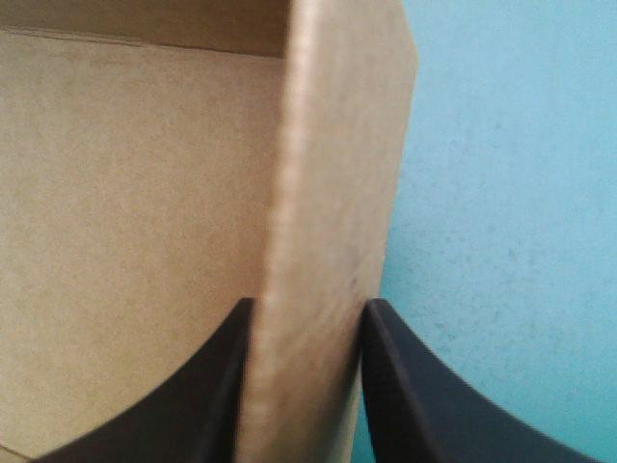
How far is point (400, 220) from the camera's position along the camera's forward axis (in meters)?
0.25

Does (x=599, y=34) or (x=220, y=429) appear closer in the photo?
(x=220, y=429)

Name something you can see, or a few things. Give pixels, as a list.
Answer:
- wall (328, 193)

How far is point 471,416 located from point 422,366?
0.054 ft

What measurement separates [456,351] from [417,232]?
0.07 m

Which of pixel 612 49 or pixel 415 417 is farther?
pixel 612 49

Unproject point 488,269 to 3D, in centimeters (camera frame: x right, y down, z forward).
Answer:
(9.5, 3.2, 25.0)

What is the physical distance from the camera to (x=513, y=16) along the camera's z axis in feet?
0.82

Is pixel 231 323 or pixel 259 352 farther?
pixel 231 323

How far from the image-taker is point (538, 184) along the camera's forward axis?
249mm

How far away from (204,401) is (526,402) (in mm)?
228

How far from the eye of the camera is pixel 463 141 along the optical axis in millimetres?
251

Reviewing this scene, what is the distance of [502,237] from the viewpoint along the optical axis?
250 mm

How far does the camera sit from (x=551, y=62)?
0.25 m

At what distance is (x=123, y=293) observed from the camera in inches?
6.78

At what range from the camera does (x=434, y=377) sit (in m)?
0.08

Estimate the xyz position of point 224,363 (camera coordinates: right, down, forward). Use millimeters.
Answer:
(-15, 28, 87)

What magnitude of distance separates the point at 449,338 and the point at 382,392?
0.553 feet
